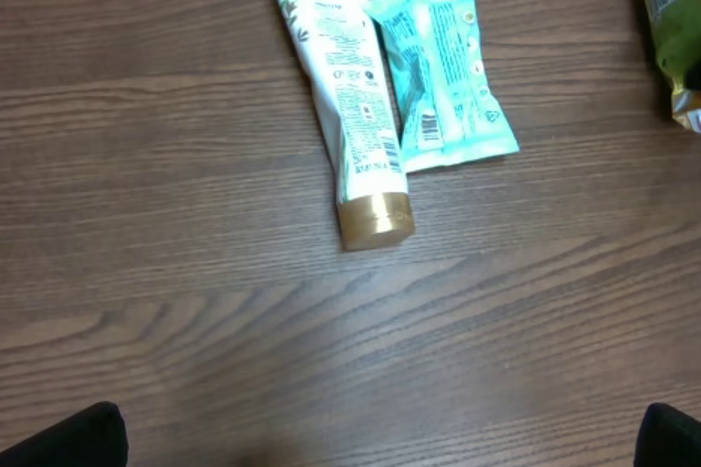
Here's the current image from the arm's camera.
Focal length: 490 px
- end effector to the tube @ (321, 9) axial: 30.3cm
- the green packet @ (692, 11) approach depth from the jaw tips: 32.0cm
- jaw alignment to the tube @ (321, 9): left: 3.5cm, then up: 7.9cm
- TCP correction for the green packet @ (692, 11): right: 23.0cm, then up: 7.9cm
